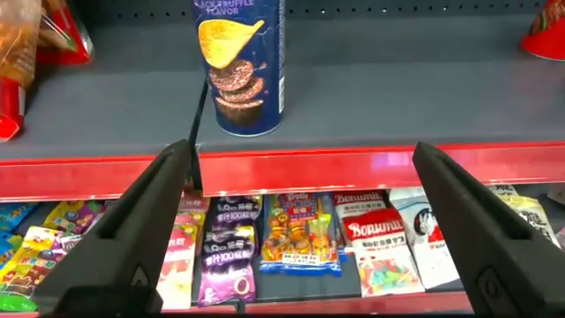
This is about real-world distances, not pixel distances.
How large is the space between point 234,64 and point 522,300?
20.1 cm

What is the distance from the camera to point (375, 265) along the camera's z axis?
57.1 centimetres

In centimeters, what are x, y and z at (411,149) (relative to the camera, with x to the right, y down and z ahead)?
(11.4, -1.1, 25.3)

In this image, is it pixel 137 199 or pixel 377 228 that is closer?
pixel 137 199

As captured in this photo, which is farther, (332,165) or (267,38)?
(332,165)

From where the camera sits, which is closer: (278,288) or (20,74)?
(20,74)

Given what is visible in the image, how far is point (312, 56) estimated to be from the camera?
36.8 cm

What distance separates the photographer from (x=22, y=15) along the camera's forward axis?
294 millimetres

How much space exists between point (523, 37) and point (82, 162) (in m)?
0.542

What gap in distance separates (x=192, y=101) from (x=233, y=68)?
10.4 cm

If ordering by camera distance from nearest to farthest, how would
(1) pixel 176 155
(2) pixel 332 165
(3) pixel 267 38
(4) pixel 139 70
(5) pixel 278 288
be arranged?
(1) pixel 176 155 → (3) pixel 267 38 → (2) pixel 332 165 → (4) pixel 139 70 → (5) pixel 278 288

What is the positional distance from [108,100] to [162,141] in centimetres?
10.1

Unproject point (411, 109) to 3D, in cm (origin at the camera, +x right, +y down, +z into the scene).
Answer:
(12.9, -5.3, 28.6)

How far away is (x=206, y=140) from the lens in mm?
257

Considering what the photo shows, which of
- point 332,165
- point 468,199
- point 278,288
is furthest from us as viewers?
point 278,288

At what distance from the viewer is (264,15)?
7.65 inches

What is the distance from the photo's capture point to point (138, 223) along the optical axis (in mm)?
85

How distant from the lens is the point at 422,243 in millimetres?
589

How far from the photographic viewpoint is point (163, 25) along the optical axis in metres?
0.438

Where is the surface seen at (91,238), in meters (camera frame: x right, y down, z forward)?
(-0.052, 0.021, 0.078)

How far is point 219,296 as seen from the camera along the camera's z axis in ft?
1.773

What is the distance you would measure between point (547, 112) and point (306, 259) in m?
0.428

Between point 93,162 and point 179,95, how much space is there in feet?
0.347
